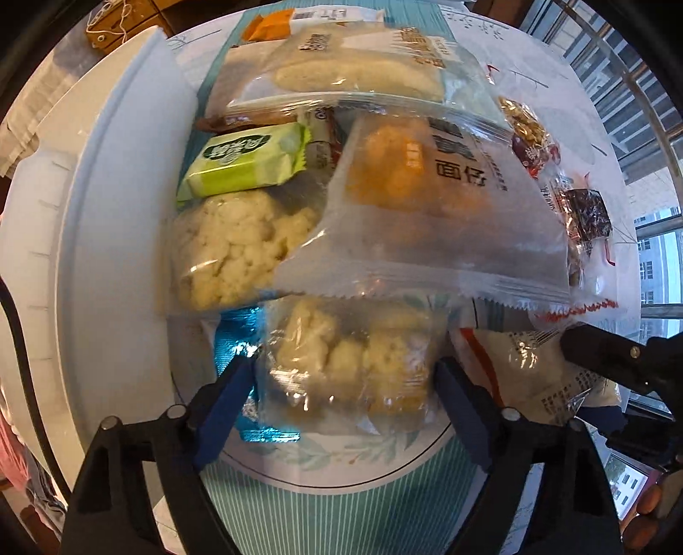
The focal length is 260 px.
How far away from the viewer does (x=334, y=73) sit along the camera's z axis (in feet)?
0.365

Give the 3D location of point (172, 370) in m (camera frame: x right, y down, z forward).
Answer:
(-0.115, 0.056, 0.149)

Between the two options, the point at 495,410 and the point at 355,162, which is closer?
the point at 495,410

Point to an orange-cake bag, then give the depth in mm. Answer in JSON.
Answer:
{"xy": [427, 205], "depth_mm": 87}

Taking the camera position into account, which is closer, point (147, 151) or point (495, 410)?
point (495, 410)

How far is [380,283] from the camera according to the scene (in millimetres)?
83

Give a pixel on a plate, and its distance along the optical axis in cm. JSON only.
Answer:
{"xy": [342, 465], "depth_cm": 14.3}

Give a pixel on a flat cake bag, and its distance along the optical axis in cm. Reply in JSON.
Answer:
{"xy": [363, 68], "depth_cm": 11.2}

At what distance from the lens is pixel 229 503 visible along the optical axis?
14.4cm

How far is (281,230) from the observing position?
0.122 meters

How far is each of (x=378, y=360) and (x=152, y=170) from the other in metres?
0.168

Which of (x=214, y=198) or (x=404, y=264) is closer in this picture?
(x=404, y=264)

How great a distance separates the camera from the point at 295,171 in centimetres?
12.1

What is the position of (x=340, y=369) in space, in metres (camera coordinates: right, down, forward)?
(0.000, 0.034, 0.108)

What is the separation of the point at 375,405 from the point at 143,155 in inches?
7.23

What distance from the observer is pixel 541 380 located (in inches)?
3.63

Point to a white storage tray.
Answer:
(98, 239)

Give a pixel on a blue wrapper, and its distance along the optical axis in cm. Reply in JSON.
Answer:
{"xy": [235, 342], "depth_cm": 12.4}

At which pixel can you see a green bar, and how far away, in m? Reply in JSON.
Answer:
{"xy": [248, 162], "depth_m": 0.113}

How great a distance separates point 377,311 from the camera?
11.4 cm

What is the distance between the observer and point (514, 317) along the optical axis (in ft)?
0.466

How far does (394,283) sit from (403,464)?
0.132 m

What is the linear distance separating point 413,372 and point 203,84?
28.1 cm
